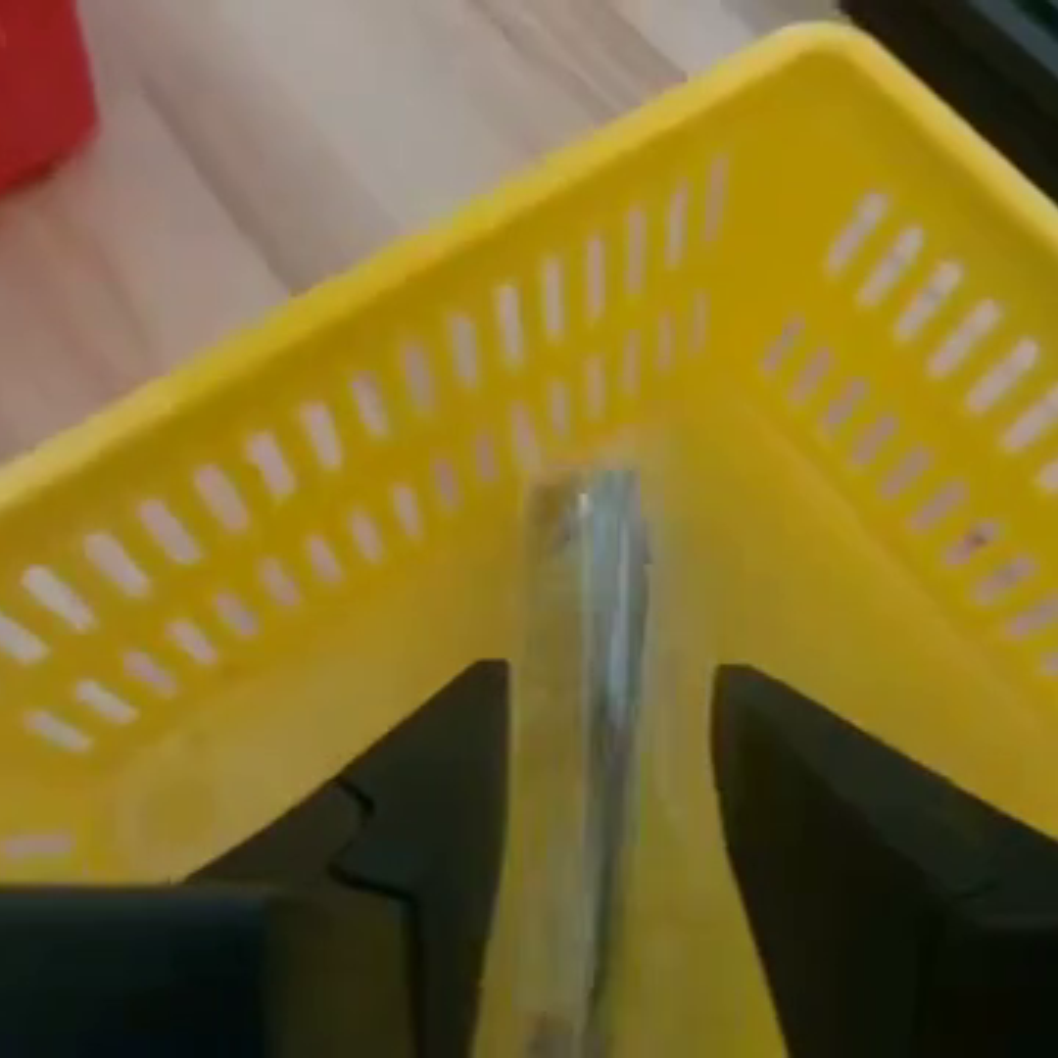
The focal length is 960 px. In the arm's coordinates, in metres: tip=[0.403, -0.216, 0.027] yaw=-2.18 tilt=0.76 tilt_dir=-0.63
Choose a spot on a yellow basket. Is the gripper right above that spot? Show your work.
Yellow basket: pixel (1018, 559)
Going straight down, the gripper lands at: (610, 742)
Error right in the picture ≈ 0.057 m
Error up in the picture ≈ 0.023 m
Picture right, in the arm's axes = (cos(yaw), sin(yaw)) = (cos(-2.18), sin(-2.18)) = (-0.572, -0.820)
Picture up, in the arm's axes = (-sin(yaw), cos(yaw)) = (0.820, -0.572)
Move = error right · picture right + error up · picture up = 0.057 · (-0.572, -0.820) + 0.023 · (0.820, -0.572) = (-0.014, -0.060) m
Goal = tip + move = (0.403, -0.216) + (-0.014, -0.060) = (0.389, -0.276) m
Length of the move = √((-0.014)² + (-0.060)²) = 0.062 m
Lined up (within 0.02 m)? 0.062 ≥ 0.02, so no
